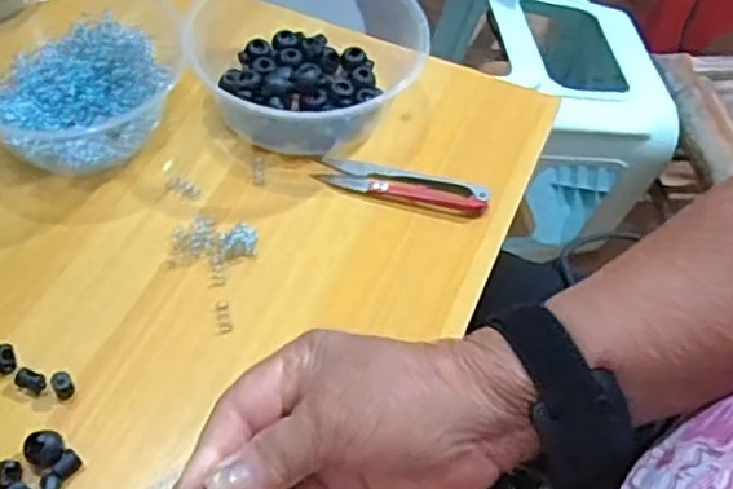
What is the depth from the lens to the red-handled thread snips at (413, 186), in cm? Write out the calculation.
Opposite edges: (321, 163), (489, 198)
Physical size across the view ≈ 10.1 cm
Apparent size = √((489 − 321)² + (198 − 163)²) = 172 px
Focal length ≈ 790 px
Depth = focal length × physical size ÷ apparent size = 790 × 10.1 ÷ 172 = 46.4 cm
